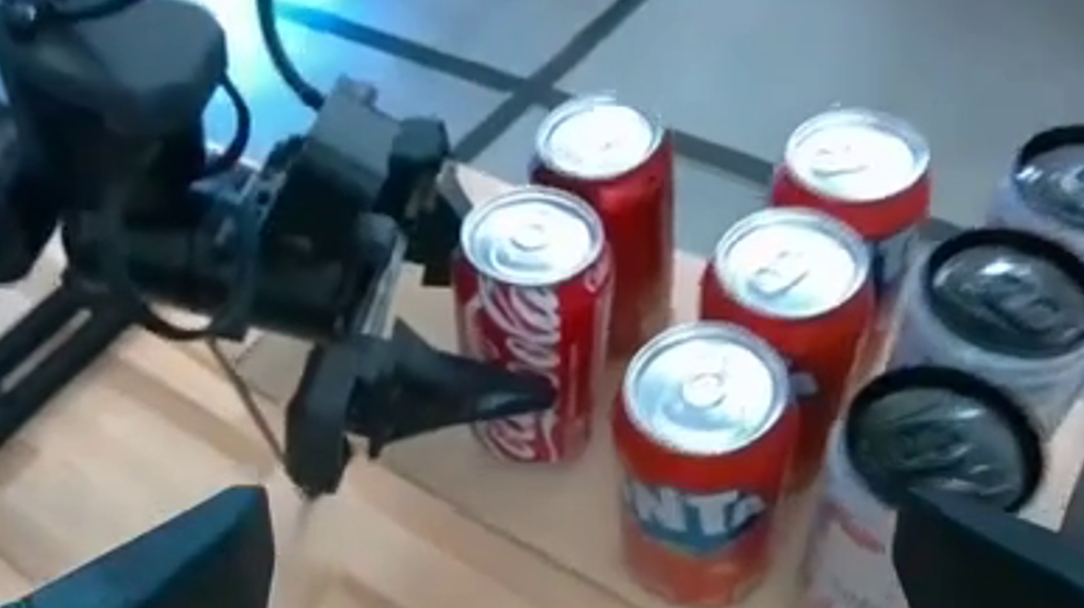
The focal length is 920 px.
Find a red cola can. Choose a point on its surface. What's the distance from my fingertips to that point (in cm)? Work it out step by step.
Where the fingertips would meet: pixel (613, 539), depth: about 10.9 cm
Red cola can: pixel (785, 278), depth: about 34.0 cm
Ahead = object depth - fingertip depth = 34.0 - 10.9 = 23.1 cm
Right of the fingertips: about 8.6 cm
Down from the fingertips: about -5.7 cm
Total distance = sqrt(ahead^2 + right^2 + down^2) = sqrt(23.1^2 + 8.6^2 + (-5.7)^2) = 25.3 cm
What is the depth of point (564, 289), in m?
0.348
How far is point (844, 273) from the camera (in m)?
0.338
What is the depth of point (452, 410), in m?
0.375
